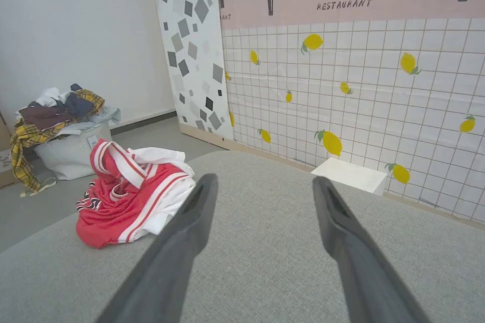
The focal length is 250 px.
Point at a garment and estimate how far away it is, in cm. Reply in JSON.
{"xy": [139, 191], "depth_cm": 35.4}
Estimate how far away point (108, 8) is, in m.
1.558
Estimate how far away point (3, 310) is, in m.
0.258
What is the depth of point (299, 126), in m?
1.037
